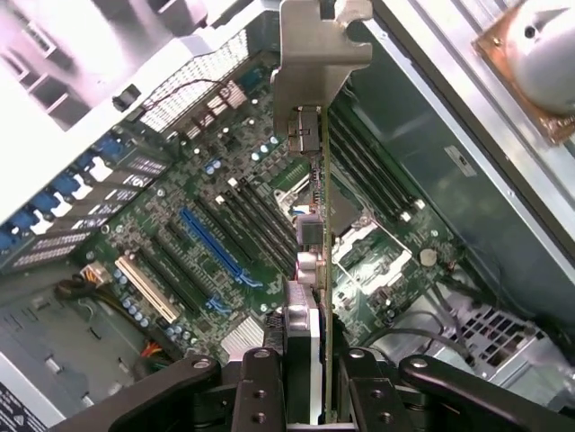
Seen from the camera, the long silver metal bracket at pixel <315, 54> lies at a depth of 96 millimeters.
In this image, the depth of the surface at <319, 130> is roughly 125 millimeters.
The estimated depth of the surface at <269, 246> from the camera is 380 millimeters.
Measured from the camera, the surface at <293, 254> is 379 millimeters away.
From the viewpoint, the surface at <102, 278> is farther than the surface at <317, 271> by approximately 224 millimeters.
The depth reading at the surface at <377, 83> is 290 millimeters.
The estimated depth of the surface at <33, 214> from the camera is 259 millimeters.
